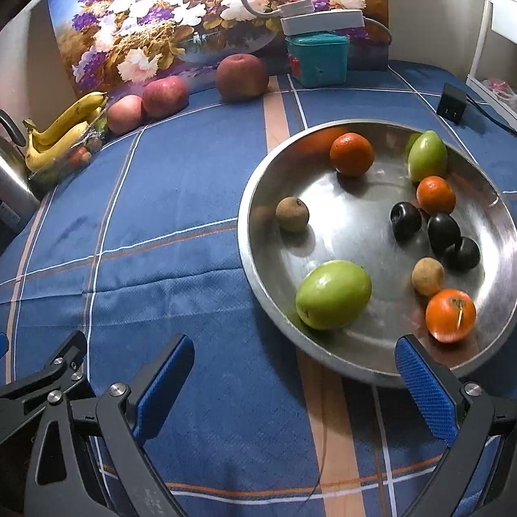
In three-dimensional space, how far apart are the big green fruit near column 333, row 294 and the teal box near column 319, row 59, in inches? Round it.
I'd say 13 inches.
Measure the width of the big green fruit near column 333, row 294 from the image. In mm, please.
My estimate is 38 millimeters.
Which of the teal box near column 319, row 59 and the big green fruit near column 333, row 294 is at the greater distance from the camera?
The teal box is deeper.
